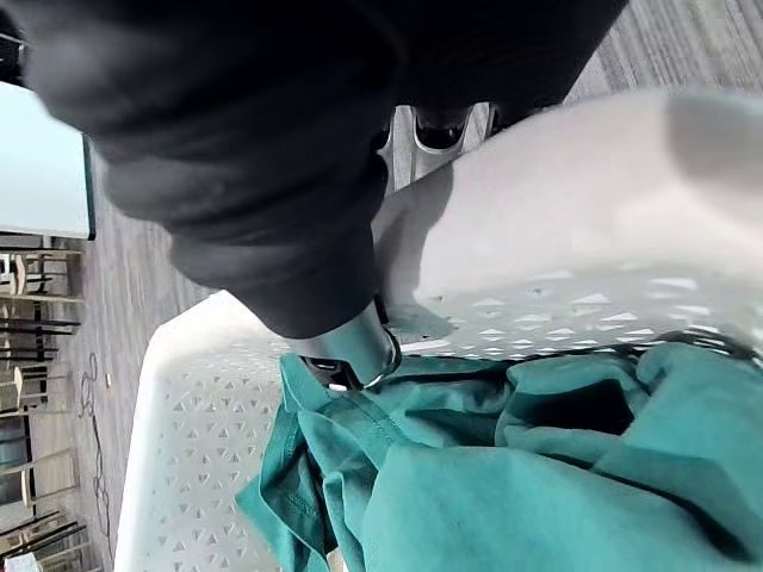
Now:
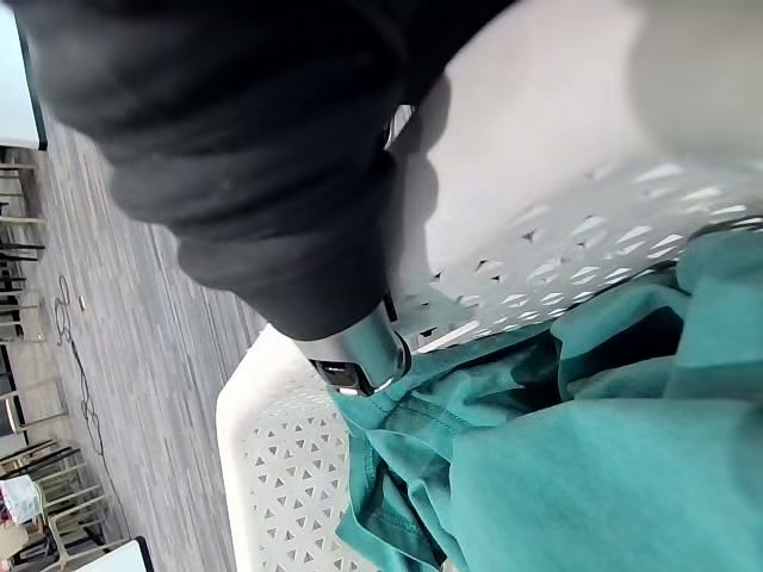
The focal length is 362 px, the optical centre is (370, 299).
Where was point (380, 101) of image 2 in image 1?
on the gripper
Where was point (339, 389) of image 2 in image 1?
on the gripper
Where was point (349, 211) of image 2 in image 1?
on the gripper
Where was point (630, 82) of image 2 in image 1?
out of view
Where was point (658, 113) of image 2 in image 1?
out of view
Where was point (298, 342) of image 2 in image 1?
on the gripper
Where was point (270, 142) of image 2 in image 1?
on the gripper
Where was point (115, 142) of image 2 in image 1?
on the gripper
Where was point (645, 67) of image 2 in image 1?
out of view
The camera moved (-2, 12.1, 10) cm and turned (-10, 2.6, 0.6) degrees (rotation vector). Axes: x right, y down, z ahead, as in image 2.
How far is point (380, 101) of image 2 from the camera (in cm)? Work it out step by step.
Match in image 1: it moves with the camera, so can't triangulate
Depth ≈ 5.4 cm
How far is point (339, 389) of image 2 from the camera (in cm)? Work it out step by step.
Match in image 1: it moves with the camera, so can't triangulate
Depth ≈ 10.6 cm
